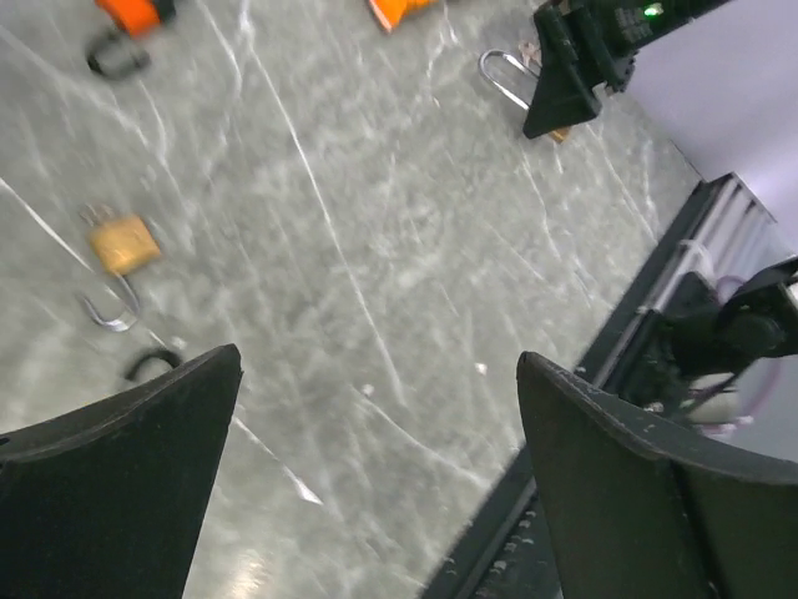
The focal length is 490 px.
1. Width across the brass padlock at pixel (122, 243), please.
a: 15 centimeters
b: 4 centimeters
c: 7 centimeters
d: 30 centimeters
b
